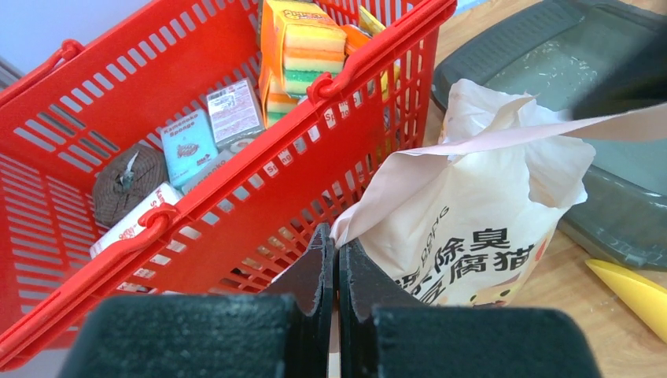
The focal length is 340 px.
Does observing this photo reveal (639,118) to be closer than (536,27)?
Yes

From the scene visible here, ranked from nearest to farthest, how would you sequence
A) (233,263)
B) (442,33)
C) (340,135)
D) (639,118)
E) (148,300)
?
1. (148,300)
2. (639,118)
3. (340,135)
4. (233,263)
5. (442,33)

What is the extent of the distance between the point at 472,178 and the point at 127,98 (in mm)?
454

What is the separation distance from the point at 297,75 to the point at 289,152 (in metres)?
0.138

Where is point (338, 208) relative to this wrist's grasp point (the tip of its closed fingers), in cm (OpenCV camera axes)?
(0.0, 0.2, 25.8)

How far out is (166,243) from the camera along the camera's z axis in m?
0.239

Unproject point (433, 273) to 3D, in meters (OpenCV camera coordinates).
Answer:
(0.053, 0.046, 0.192)

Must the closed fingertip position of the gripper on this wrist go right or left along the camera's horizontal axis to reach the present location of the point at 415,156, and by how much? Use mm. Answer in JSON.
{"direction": "right", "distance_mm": 31}

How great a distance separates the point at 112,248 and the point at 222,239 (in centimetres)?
9.1

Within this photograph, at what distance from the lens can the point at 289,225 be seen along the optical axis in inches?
14.22

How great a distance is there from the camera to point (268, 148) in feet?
0.817

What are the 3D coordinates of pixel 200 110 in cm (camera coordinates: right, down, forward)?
(-19.6, -11.5, 47.9)

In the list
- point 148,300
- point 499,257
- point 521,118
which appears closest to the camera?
point 148,300

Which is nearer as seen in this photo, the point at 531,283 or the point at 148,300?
the point at 148,300

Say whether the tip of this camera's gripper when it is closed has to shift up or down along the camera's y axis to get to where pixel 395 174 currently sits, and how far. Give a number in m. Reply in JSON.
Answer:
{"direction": "up", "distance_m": 0.024}

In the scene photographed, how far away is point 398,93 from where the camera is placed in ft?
1.079

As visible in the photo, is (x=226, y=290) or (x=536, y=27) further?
(x=536, y=27)

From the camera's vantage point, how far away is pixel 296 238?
39.0 centimetres

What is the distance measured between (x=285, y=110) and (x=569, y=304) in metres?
0.385

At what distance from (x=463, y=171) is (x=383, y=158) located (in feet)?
0.799

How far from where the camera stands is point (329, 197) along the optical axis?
0.384 m

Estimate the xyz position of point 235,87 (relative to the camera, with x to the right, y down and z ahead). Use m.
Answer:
(-0.149, -0.150, 0.488)

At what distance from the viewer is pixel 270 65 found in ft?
1.394

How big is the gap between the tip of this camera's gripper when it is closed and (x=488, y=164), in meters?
0.080

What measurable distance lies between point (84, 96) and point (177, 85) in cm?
10.9

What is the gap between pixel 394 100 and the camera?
331 mm

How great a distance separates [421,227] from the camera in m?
0.154
